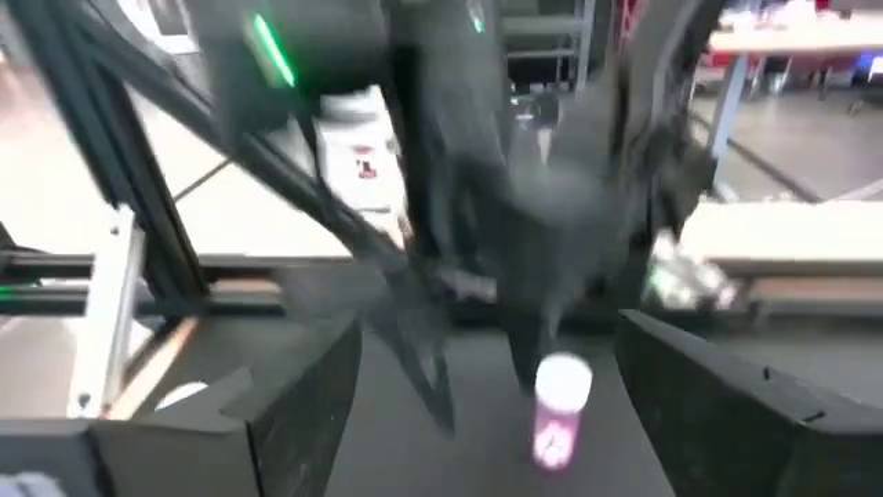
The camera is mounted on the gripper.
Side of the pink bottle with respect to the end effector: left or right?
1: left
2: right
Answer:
2: right
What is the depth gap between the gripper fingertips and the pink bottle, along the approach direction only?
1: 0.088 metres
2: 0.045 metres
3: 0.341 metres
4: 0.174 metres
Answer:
1: 0.088 metres
